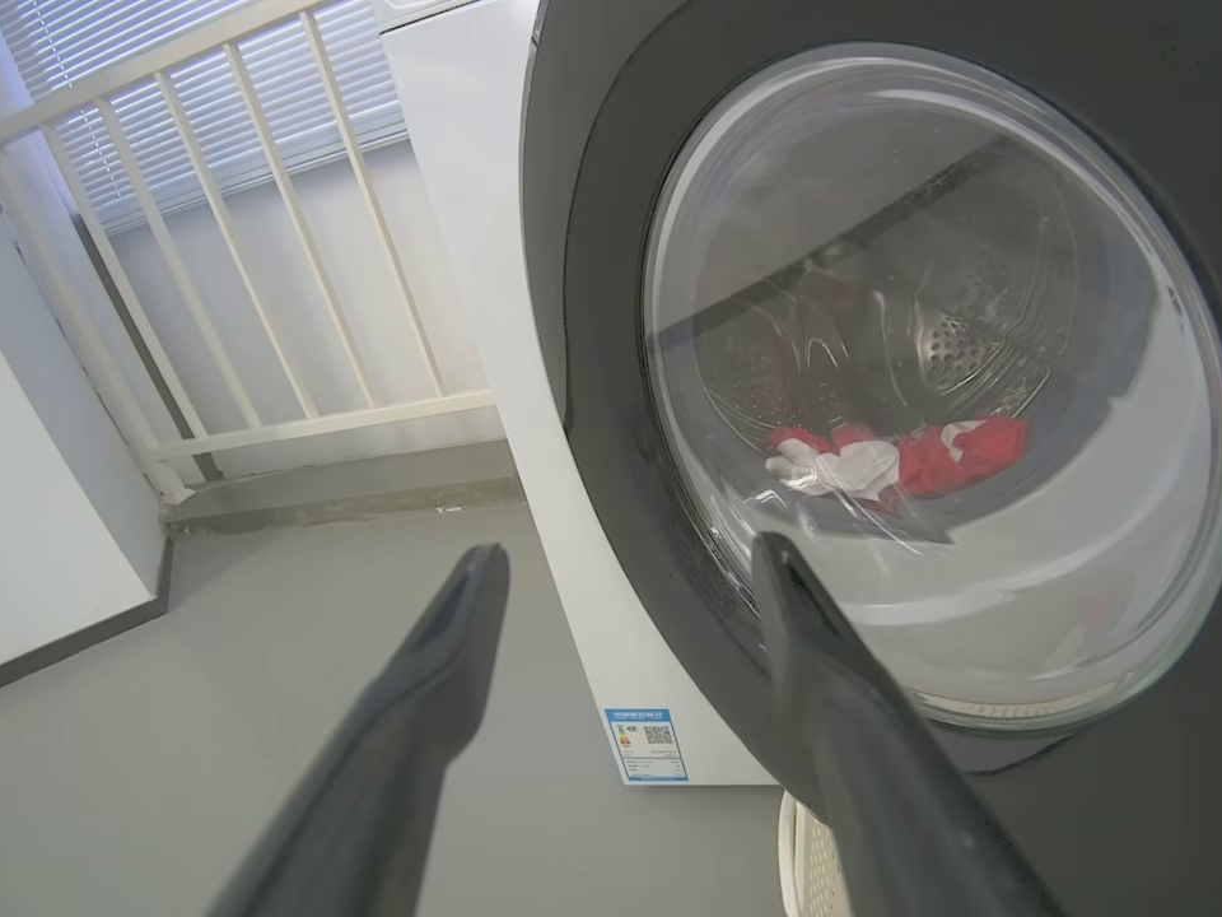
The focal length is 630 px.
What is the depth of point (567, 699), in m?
0.754
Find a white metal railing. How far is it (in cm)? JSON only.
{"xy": [217, 36], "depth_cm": 87.7}
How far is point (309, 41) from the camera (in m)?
0.886
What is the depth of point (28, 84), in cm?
96.3
